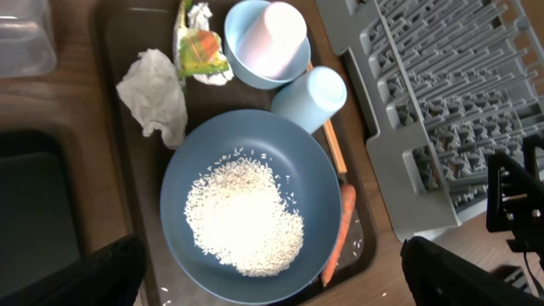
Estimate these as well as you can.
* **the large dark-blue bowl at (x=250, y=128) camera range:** 32.7 cm.
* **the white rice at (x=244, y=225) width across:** 10.9 cm.
